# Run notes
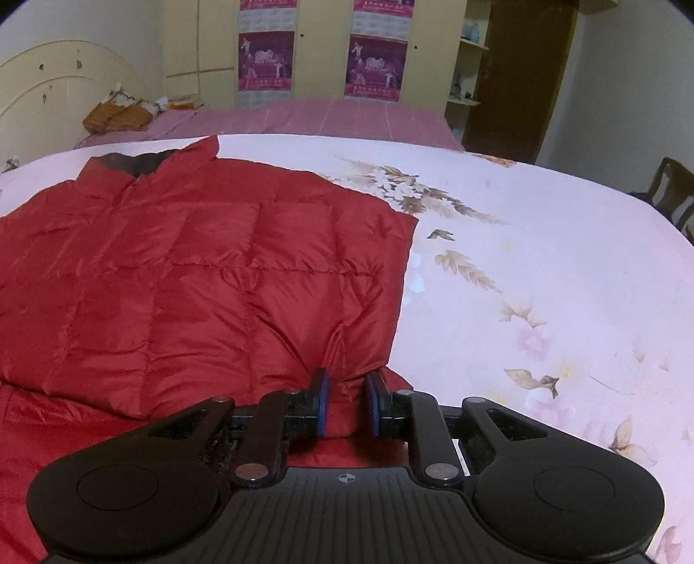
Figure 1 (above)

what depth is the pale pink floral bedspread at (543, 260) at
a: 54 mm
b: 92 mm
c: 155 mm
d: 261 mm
d: 261 mm
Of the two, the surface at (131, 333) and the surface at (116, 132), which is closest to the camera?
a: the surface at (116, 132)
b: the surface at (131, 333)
b: the surface at (131, 333)
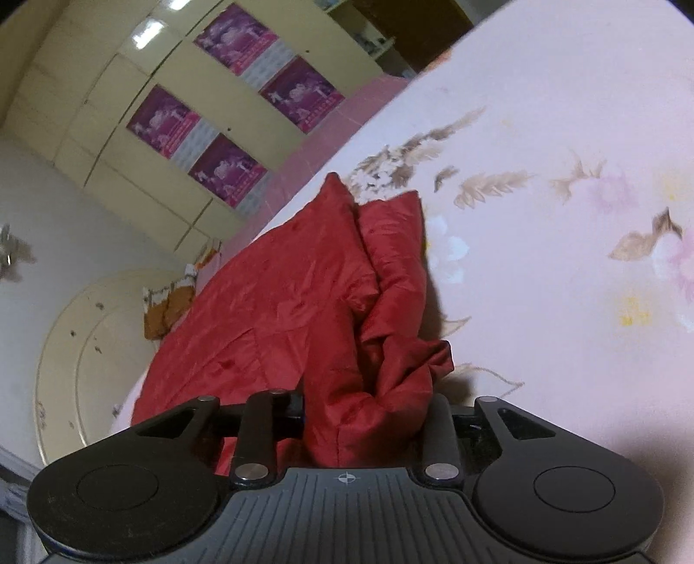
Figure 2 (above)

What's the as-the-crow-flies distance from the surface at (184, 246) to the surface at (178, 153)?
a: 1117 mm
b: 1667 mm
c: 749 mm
c: 749 mm
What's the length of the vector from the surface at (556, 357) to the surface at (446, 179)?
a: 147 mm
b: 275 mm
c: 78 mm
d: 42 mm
a: 147 mm
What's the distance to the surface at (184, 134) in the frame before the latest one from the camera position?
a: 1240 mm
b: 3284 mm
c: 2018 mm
a: 1240 mm
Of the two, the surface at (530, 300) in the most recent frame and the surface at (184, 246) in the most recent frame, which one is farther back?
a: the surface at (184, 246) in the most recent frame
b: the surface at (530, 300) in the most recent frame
a: the surface at (184, 246) in the most recent frame
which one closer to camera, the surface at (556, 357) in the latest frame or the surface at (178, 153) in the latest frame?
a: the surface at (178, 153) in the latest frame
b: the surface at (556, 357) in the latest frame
b: the surface at (556, 357) in the latest frame
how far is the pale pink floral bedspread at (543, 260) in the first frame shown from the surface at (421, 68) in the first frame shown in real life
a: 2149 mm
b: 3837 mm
a: 2149 mm
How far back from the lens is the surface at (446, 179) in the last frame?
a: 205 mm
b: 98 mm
a: 205 mm
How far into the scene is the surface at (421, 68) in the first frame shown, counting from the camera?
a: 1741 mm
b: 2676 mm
a: 1741 mm
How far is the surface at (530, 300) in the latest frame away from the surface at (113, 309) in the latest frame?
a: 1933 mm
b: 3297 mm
a: 1933 mm
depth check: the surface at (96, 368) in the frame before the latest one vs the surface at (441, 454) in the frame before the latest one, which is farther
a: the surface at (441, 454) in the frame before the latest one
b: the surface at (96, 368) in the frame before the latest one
b: the surface at (96, 368) in the frame before the latest one
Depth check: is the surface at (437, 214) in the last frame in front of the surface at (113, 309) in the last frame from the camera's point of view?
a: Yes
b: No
a: Yes
